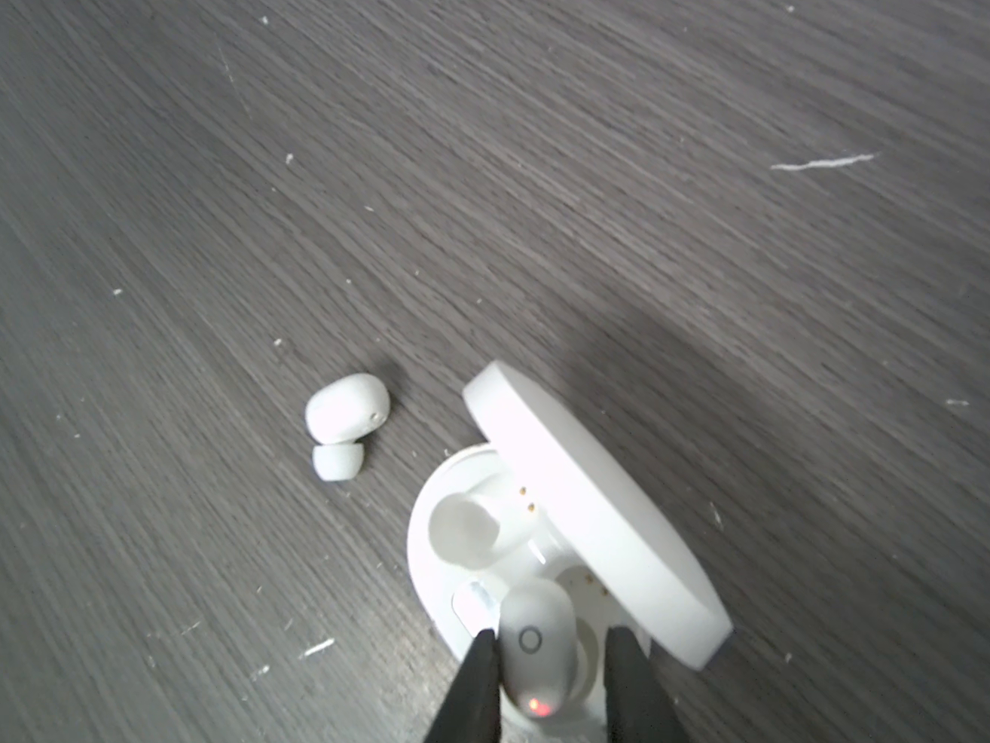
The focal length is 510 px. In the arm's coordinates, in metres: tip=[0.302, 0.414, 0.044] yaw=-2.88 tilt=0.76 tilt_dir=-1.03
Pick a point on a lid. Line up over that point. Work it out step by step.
Lid: pixel (610, 521)
Where the gripper would land: (549, 654)
Gap right in the image ≈ 0.017 m
Gap up in the image ≈ 0.023 m
Image right, in the arm's axes = (cos(yaw), sin(yaw)) = (cos(-2.88), sin(-2.88)) = (-0.966, -0.259)
Image up, in the arm's axes = (-sin(yaw), cos(yaw)) = (0.259, -0.966)
Move = gap right × image right + gap up × image up = 0.017 × (-0.966, -0.259) + 0.023 × (0.259, -0.966) = (-0.010, -0.027) m
Goal = tip + move = (0.302, 0.414) + (-0.010, -0.027) = (0.292, 0.387) m
Length of the move = √((-0.010)² + (-0.027)²) = 0.029 m
Lined up before moving (within 0.02 m)? 0.029 ≥ 0.02, so no
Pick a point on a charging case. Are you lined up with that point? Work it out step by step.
Charging case: pixel (550, 499)
Where the gripper would land: (549, 654)
Gap right in the image ≈ 0.007 m
Gap up in the image ≈ 0.026 m
Image right, in the arm's axes = (cos(yaw), sin(yaw)) = (cos(-2.88), sin(-2.88)) = (-0.966, -0.259)
Image up, in the arm's axes = (-sin(yaw), cos(yaw)) = (0.259, -0.966)
Move = gap right × image right + gap up × image up = 0.007 × (-0.966, -0.259) + 0.026 × (0.259, -0.966) = (0.000, -0.027) m
Goal = tip + move = (0.302, 0.414) + (0.000, -0.027) = (0.302, 0.387) m
Length of the move = √(0.000² + (-0.027)²) = 0.027 m
Lined up (within 0.02 m)? 0.027 ≥ 0.02, so no
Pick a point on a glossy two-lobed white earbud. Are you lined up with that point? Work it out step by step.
Glossy two-lobed white earbud: pixel (349, 408)
Where the gripper would land: (549, 654)
Gap right in the image ≈ -0.055 m
Gap up in the image ≈ 0.048 m
Image right, in the arm's axes = (cos(yaw), sin(yaw)) = (cos(-2.88), sin(-2.88)) = (-0.966, -0.259)
Image up, in the arm's axes = (-sin(yaw), cos(yaw)) = (0.259, -0.966)
Move = gap right × image right + gap up × image up = -0.055 × (-0.966, -0.259) + 0.048 × (0.259, -0.966) = (0.066, -0.032) m
Goal = tip + move = (0.302, 0.414) + (0.066, -0.032) = (0.368, 0.382) m
Length of the move = √(0.066² + (-0.032)²) = 0.073 m
Lined up (within 0.02 m)? 0.073 ≥ 0.02, so no
